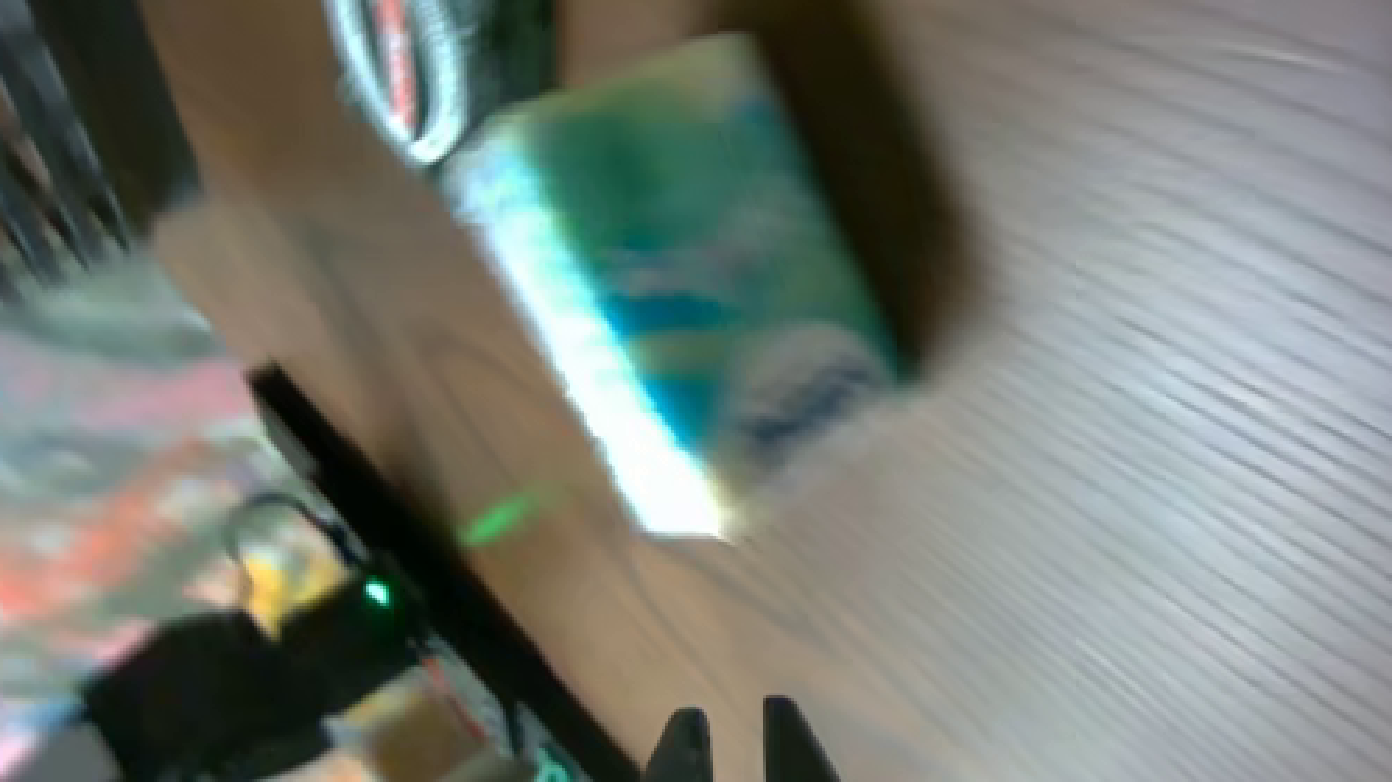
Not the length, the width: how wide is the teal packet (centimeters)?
5.5 cm
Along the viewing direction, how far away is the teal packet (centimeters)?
14.3 cm
